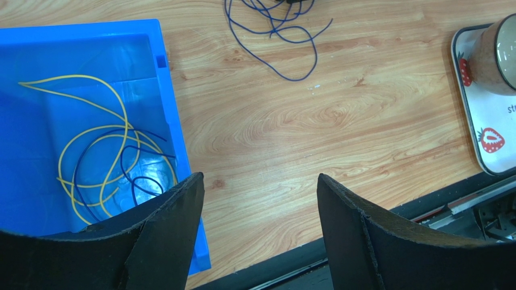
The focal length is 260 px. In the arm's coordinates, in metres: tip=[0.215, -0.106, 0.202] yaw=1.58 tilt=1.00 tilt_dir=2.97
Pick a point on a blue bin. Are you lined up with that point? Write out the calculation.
Blue bin: pixel (113, 50)
Spot straight below the gripper: (220, 176)
Error right in the image ~ -0.108 m
Error up in the image ~ 0.111 m
Image right, in the arm's axes = (cos(yaw), sin(yaw)) = (cos(1.58), sin(1.58)) = (-0.009, 1.000)
Image up, in the arm's axes = (-sin(yaw), cos(yaw)) = (-1.000, -0.009)
Move = error right * image right + error up * image up = -0.108 * (-0.009, 1.000) + 0.111 * (-1.000, -0.009) = (-0.110, -0.109) m
New position = tip + move = (0.215, -0.106) + (-0.110, -0.109) = (0.105, -0.215) m
Length of the move = sqrt((-0.110)**2 + (-0.109)**2) = 0.155 m
Lined up (within 0.02 m)? 0.155 >= 0.02, so no
